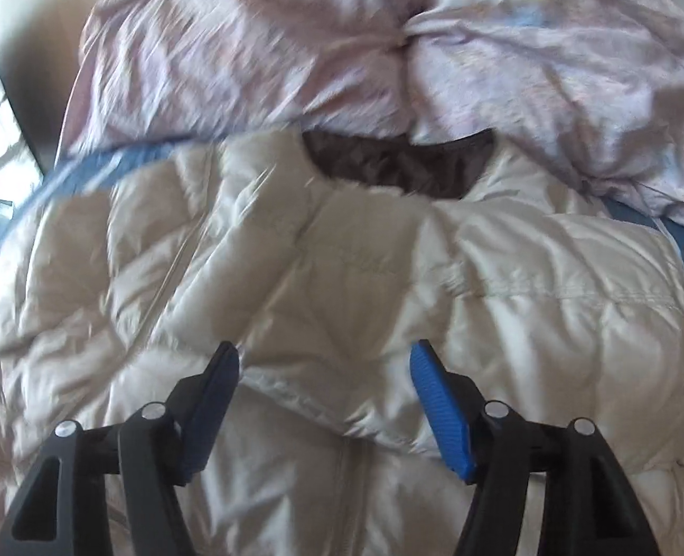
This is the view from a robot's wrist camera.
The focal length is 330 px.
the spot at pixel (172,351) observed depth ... 17.2cm
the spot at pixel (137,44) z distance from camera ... 28.9cm
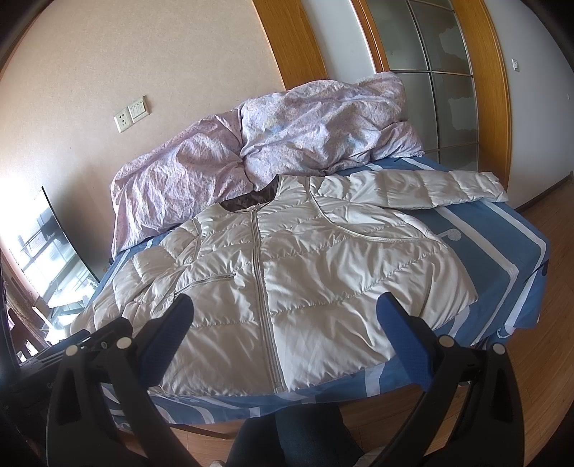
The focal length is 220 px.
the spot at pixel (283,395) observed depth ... 19.8cm
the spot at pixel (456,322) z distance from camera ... 18.5cm
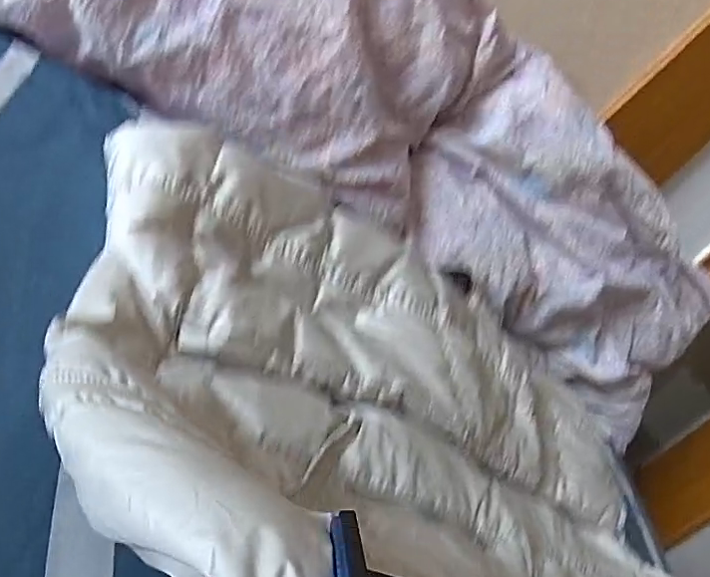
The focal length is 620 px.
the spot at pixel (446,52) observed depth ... 61.7cm
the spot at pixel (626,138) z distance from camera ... 80.9cm
